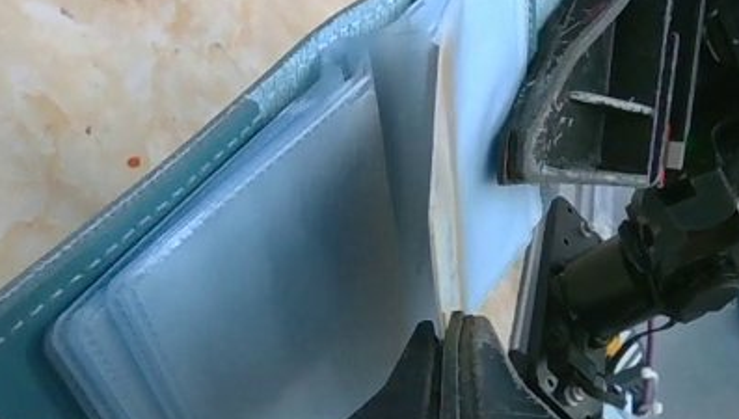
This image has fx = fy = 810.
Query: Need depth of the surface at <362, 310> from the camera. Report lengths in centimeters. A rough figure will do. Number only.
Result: 15
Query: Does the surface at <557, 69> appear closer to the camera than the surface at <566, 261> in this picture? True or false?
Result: True
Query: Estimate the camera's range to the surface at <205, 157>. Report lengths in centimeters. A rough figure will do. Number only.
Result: 12
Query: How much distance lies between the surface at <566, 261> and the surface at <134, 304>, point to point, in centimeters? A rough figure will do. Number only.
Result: 50
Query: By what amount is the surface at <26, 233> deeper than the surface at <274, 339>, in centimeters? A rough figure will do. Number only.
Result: 18
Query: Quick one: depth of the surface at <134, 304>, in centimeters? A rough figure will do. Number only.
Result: 10
